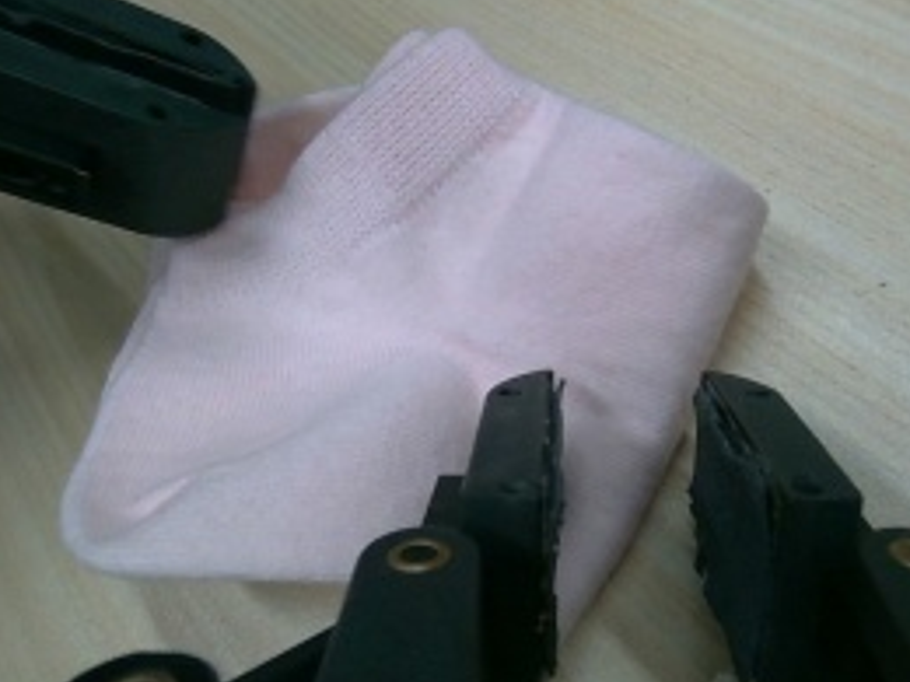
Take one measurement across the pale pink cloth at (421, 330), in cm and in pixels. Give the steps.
True size ≈ 7.5 cm
Opposite edges: (318, 578), (526, 81)
Size in the image = √((526 − 318)² + (578 − 81)²) = 539 px
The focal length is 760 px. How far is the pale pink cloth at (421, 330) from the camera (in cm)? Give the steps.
Depth = focal length × true size ÷ size in the image = 760 × 7.5 ÷ 539 = 10.6 cm
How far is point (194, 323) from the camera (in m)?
0.113
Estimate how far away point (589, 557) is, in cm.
10.7
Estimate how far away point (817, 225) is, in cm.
12.6
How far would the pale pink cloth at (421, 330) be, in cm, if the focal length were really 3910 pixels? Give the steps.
Depth = focal length × true size ÷ size in the image = 3910 × 7.5 ÷ 539 = 54.4 cm
